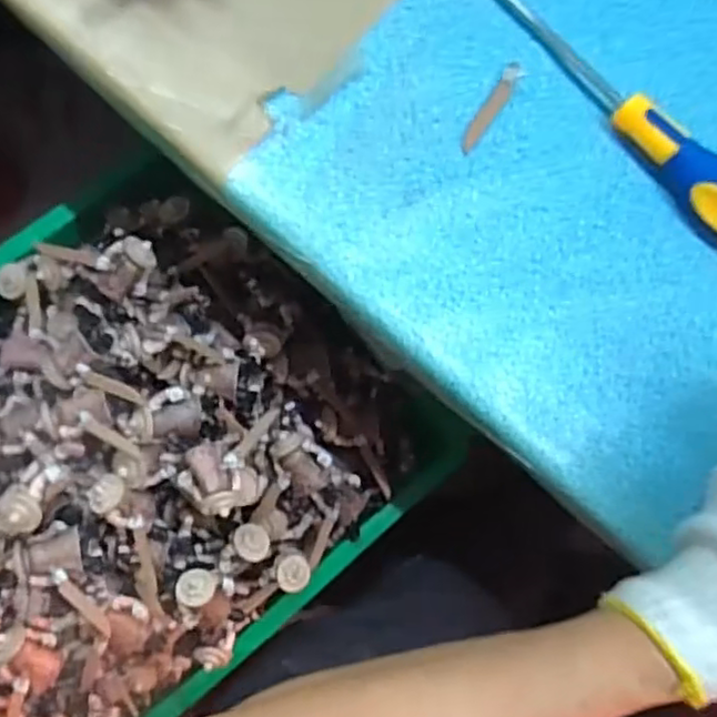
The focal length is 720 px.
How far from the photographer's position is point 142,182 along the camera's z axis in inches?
23.69

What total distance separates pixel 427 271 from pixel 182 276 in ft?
0.70

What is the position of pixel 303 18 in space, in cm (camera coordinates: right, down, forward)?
(-3.4, -20.1, 43.5)

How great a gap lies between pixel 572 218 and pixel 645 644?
22.9 cm

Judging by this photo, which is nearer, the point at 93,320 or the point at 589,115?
the point at 589,115

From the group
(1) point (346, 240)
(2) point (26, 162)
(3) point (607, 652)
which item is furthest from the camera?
(2) point (26, 162)

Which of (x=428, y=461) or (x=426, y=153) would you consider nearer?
(x=426, y=153)

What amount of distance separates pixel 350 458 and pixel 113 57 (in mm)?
335

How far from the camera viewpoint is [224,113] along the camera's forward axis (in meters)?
0.40

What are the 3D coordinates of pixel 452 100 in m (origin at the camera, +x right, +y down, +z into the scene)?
(0.051, -0.146, 0.423)

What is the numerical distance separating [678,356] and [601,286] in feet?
0.19

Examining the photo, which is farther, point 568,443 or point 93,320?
point 93,320

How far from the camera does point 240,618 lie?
52.4 centimetres

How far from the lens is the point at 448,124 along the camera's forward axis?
421 mm

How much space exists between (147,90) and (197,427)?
8.59 inches

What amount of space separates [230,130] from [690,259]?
0.27 meters

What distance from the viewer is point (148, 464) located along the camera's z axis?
478 millimetres

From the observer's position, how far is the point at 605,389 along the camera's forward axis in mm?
412

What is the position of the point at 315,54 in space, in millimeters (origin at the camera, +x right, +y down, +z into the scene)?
(-26, -173, 418)

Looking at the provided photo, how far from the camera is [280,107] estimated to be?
403 mm

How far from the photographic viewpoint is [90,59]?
391mm

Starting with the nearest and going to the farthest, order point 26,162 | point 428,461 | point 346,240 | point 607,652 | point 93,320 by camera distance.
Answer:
1. point 607,652
2. point 346,240
3. point 93,320
4. point 428,461
5. point 26,162

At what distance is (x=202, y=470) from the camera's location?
46.7 centimetres
